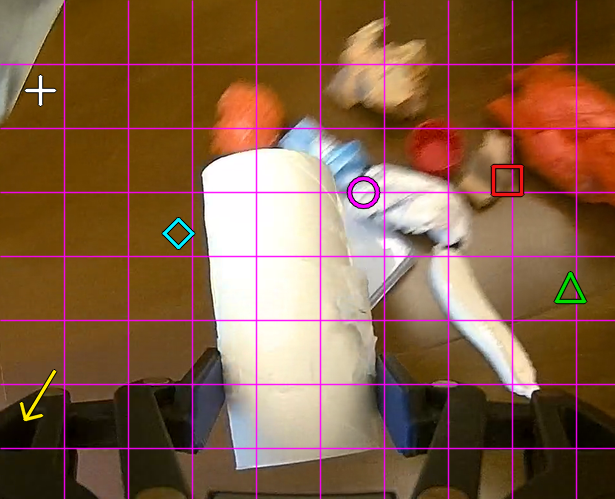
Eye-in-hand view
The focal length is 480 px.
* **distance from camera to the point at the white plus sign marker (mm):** 454
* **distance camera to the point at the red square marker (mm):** 291
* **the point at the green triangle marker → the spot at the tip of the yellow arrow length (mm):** 298
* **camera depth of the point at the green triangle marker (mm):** 276
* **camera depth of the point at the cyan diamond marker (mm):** 364
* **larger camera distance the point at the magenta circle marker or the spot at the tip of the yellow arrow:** point at the magenta circle marker
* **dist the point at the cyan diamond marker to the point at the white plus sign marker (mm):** 271
